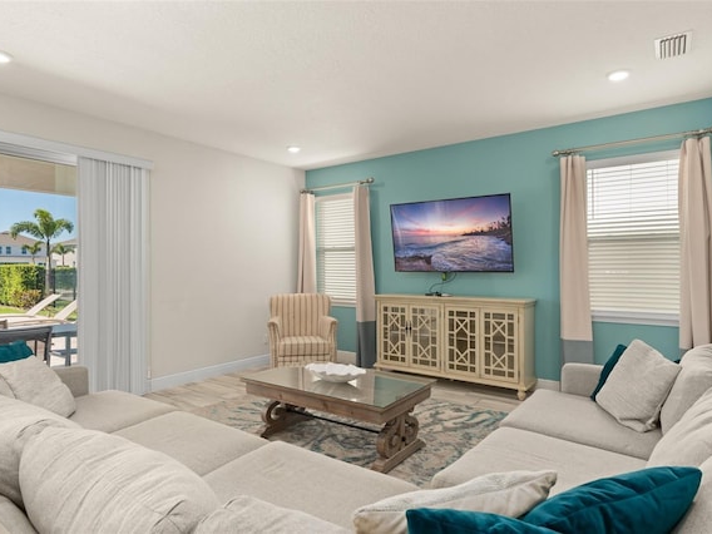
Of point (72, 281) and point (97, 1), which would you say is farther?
point (72, 281)

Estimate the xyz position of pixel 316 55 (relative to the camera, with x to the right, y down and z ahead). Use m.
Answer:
(-0.25, -1.32, 2.72)

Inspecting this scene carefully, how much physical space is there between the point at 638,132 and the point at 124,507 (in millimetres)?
4279

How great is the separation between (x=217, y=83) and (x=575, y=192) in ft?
10.2

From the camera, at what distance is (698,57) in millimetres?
2702

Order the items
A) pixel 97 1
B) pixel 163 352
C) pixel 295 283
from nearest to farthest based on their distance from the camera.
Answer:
1. pixel 97 1
2. pixel 163 352
3. pixel 295 283

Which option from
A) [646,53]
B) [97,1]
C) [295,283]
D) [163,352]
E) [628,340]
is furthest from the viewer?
[295,283]

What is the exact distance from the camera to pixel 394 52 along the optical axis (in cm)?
266

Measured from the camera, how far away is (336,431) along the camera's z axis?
10.2 ft

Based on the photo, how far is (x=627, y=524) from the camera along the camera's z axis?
78 cm

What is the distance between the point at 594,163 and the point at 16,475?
4.29 metres

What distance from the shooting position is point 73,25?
7.87ft

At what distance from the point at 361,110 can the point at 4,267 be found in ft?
10.4

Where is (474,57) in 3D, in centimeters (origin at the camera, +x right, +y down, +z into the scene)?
(75, -132, 271)

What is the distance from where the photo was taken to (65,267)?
3.85 meters

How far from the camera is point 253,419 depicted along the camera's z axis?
344 cm

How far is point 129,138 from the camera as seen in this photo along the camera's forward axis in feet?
13.5

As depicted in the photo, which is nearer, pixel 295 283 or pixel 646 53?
pixel 646 53

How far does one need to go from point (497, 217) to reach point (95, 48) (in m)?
3.46

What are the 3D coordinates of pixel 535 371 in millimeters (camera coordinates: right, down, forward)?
(1741, 1013, 4156)

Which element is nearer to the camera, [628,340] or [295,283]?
[628,340]

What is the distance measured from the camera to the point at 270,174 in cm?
551

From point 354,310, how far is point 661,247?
333 cm
